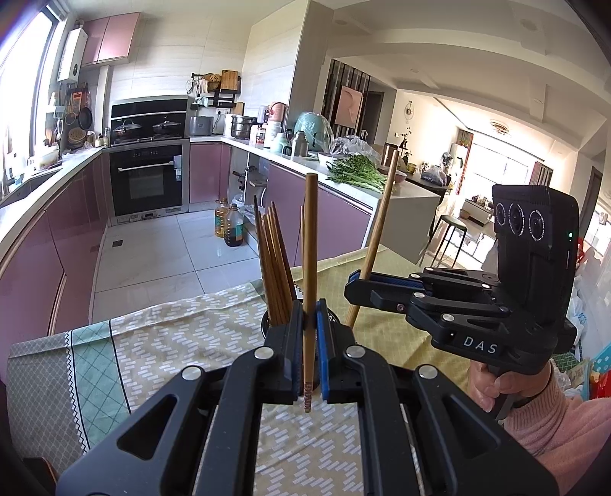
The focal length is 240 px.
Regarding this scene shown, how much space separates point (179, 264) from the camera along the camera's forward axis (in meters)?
1.55

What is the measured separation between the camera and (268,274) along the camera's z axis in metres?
0.25

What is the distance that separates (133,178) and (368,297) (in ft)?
7.85

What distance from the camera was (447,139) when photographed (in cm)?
529.3

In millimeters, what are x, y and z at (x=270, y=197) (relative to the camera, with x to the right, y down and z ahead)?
(-238, -320, 1480)

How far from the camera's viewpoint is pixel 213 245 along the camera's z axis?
1.84 meters

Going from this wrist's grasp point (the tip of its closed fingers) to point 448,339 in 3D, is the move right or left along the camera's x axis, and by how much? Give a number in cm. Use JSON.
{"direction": "right", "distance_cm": 7.6}

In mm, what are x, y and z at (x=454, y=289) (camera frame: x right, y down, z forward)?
(111, 32, 151)

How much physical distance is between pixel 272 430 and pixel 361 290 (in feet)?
0.67

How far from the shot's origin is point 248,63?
2089 mm

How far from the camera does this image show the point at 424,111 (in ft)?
14.24

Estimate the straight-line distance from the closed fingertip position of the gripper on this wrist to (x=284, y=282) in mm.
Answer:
134

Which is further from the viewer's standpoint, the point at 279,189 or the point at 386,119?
the point at 386,119

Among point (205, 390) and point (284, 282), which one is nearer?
point (205, 390)

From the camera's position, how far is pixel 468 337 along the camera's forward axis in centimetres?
9.5

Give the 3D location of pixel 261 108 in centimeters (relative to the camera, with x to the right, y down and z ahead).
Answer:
(-41.2, -121.9, 179.9)

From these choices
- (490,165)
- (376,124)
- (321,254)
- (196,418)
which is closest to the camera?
(196,418)

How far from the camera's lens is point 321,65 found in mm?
1578

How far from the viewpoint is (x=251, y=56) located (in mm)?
2005

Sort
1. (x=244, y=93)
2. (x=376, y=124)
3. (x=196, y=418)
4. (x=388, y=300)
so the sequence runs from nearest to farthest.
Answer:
(x=196, y=418) → (x=388, y=300) → (x=244, y=93) → (x=376, y=124)

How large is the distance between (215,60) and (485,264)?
484.1cm

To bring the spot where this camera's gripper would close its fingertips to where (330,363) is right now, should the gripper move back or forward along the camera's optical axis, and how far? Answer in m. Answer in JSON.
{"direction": "back", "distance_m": 0.054}

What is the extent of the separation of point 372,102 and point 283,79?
9.642ft

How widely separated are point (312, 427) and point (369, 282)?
20.7cm

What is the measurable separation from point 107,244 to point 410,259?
7.688 ft

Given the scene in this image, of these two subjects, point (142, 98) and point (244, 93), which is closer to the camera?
point (142, 98)

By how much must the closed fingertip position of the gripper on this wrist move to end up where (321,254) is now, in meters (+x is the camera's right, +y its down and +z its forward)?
(0.068, 0.001, 0.998)
